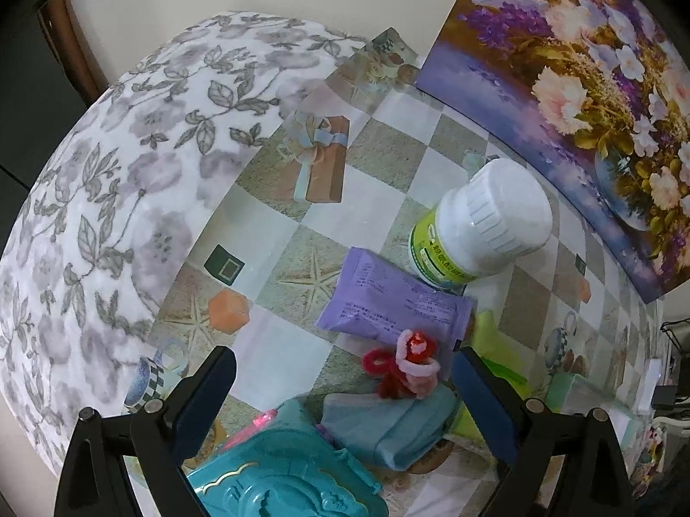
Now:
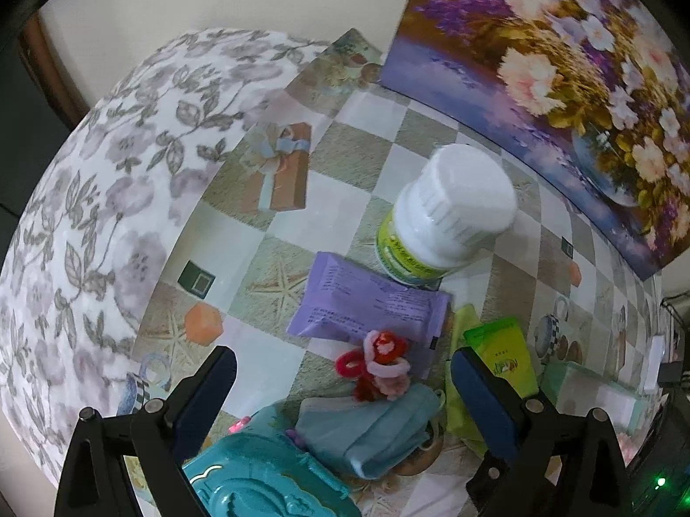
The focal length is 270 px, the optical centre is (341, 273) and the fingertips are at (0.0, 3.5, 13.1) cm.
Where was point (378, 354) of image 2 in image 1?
[410, 353]
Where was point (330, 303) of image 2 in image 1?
[364, 299]
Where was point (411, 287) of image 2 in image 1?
[439, 290]
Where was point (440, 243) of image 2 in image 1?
[481, 251]
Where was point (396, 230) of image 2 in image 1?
[437, 234]
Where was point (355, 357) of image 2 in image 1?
[382, 354]
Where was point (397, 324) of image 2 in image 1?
[426, 325]
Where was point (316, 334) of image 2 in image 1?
[346, 330]
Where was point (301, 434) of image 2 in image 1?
[328, 428]
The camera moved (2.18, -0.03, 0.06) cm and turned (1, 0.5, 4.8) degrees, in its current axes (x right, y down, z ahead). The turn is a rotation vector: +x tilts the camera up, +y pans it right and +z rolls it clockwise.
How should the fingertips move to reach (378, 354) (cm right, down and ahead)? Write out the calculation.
Match in image 1: (410, 353)
Lens distortion: too large to triangulate
Depth ≈ 14.9 cm
Right of the camera = (x - centre x) · depth / focal length = (378 - 341) · 14.9 / 270 = 2.0 cm
Down from the camera = (y - centre y) · depth / focal length = (354 - 273) · 14.9 / 270 = 4.5 cm
From the fingertips = (right, down, depth) - fingertips = (2.0, 4.5, 14.9) - (0.0, 3.5, 13.1) = (2.0, 1.0, 1.8) cm
If I closed now, would that point be between the fingertips? maybe
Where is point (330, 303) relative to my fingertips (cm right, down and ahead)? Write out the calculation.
Match in image 1: (364, 299)
Lens distortion: small
Corrected for the turn = (364, 299) rotated by (-1, -0.5, -4.8) degrees = (364, 302)
Parallax in x = 364 - 330 = 34 px
Pixels from centre = 364 - 341 = 23 px
Depth = (focal length · move right - pixels from centre · move ahead) / parallax = (270 · 2.18 - 23 · 0.06) / 34 = (588.6 - 1.38) / 34 = 587.22 / 34 = 17.3 cm
Right of the camera = (x - centre x) · depth / focal length = (330 - 341) · 17.3 / 270 = -0.7 cm
Down from the camera = (y - centre y) · depth / focal length = (303 - 273) · 17.3 / 270 = 1.9 cm
From the fingertips = (right, down, depth) - fingertips = (-0.7, 1.9, 17.3) - (0.0, 3.5, 13.1) = (-0.7, -1.6, 4.2) cm
If I closed now, would that point be between the fingertips? no
